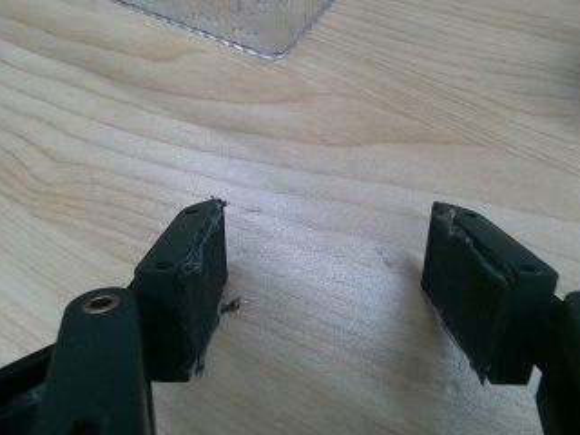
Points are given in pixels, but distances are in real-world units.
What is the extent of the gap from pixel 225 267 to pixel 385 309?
4.4cm

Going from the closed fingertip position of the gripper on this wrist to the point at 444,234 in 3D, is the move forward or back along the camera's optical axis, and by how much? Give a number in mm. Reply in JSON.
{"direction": "back", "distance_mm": 29}

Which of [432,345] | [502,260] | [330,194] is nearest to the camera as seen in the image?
[502,260]

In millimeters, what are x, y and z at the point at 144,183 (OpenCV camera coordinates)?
(-46, -10, 124)

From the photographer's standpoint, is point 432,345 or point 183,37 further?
point 183,37

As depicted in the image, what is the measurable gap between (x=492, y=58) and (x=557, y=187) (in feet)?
0.198

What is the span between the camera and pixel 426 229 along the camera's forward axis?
115 mm

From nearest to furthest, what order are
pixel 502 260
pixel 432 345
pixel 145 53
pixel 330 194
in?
pixel 502 260 → pixel 432 345 → pixel 330 194 → pixel 145 53

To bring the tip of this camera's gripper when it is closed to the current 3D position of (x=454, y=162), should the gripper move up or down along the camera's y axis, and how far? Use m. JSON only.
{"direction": "up", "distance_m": 0.024}

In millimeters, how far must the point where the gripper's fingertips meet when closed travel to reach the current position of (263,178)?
29

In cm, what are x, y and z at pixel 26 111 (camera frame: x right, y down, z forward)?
(-9.3, -3.7, 13.9)

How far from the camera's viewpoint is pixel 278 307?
0.104 metres

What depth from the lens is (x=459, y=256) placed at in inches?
3.08

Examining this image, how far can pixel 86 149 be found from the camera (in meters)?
0.130

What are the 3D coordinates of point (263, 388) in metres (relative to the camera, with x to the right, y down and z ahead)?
(-0.006, 0.041, 0.095)

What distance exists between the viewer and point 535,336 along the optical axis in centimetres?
6.7

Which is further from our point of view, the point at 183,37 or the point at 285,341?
the point at 183,37

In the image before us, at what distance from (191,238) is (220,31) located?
0.111m

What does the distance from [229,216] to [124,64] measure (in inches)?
3.17

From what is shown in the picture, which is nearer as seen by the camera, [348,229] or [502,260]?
[502,260]

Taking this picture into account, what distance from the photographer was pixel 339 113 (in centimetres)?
13.7

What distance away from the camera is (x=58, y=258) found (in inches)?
4.39

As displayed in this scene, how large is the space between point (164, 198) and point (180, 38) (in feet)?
0.246

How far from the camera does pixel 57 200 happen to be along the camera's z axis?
0.121m

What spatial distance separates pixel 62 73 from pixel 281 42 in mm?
84

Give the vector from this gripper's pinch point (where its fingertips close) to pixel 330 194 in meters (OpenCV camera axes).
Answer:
(0.002, -0.013, 0.009)

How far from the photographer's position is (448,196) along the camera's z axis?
0.120 meters
